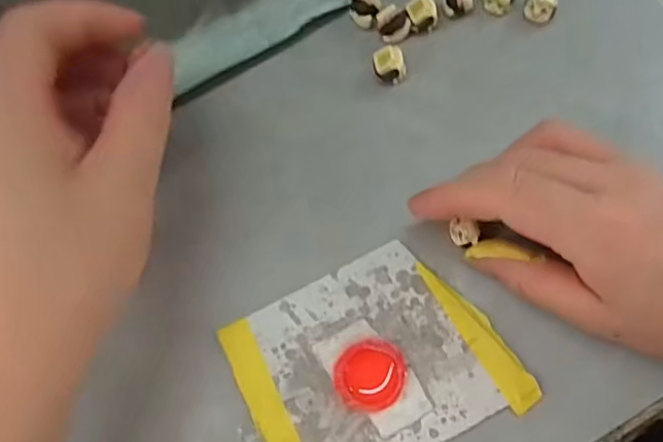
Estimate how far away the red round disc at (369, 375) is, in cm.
25.1
